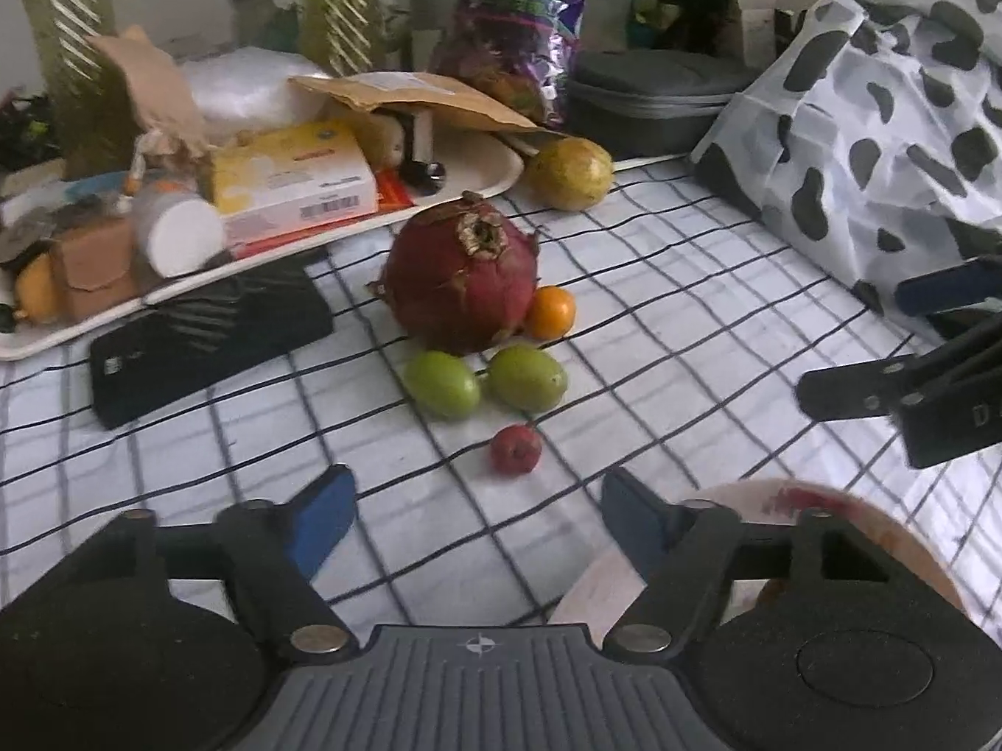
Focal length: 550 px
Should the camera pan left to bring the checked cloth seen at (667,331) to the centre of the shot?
no
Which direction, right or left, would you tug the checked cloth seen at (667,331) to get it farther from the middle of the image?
right
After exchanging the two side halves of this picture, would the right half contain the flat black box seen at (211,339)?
yes
